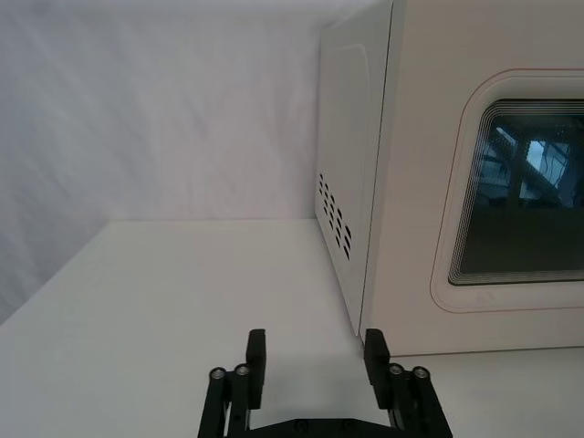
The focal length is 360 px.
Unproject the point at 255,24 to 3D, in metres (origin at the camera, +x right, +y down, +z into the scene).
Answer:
(-0.047, -0.234, 0.432)

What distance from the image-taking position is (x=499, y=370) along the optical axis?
0.871 feet

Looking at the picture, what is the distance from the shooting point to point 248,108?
0.476m

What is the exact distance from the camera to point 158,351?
0.956ft

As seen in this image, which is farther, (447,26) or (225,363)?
(225,363)

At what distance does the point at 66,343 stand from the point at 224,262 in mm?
175

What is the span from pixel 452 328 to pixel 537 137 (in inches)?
5.54

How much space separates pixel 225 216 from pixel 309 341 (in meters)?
0.282

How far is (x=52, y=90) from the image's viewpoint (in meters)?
0.448

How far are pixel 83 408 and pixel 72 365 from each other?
47 millimetres

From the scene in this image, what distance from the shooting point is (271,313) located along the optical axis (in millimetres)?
339

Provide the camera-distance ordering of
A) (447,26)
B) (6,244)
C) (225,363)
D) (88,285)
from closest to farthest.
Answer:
(447,26), (225,363), (88,285), (6,244)

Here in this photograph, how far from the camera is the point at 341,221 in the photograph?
1.110 feet

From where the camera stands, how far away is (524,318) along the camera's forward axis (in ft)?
0.860

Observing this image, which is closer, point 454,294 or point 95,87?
point 454,294

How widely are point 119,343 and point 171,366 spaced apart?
56 millimetres

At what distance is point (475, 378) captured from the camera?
10.22 inches

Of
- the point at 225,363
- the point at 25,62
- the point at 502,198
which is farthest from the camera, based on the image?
the point at 25,62

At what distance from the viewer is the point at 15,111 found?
1.494 ft

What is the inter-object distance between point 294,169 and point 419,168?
32.1 centimetres

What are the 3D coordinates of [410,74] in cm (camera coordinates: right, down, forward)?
(5.9, -7.5, 18.5)

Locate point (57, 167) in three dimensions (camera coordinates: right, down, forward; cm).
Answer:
(-32.4, -7.1, 48.9)

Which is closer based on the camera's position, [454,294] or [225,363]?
[454,294]
